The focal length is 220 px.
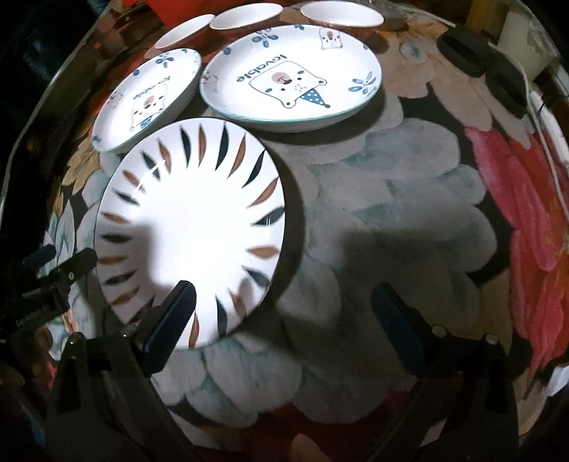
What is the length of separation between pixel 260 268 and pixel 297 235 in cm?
4.0

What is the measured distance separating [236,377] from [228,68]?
320 millimetres

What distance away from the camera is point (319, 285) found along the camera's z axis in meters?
0.157

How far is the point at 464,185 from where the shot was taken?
157 mm

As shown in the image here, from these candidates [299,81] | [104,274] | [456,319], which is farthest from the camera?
[299,81]

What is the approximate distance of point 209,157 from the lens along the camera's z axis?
7.40 inches

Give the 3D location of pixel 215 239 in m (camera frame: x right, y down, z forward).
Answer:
(-0.054, 0.011, 0.173)

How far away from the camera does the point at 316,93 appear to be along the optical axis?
0.626 ft

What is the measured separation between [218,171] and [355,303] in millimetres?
158

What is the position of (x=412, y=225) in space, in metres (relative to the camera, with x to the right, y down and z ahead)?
(0.109, 0.000, 0.157)

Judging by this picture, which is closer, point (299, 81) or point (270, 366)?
point (270, 366)

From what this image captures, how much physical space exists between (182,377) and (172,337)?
12.3cm

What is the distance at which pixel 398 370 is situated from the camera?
0.421ft

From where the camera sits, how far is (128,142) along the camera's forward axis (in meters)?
0.180

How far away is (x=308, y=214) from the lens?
0.564 ft

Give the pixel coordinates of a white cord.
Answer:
[551,160]

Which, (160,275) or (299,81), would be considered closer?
(160,275)

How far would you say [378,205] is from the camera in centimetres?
16.5
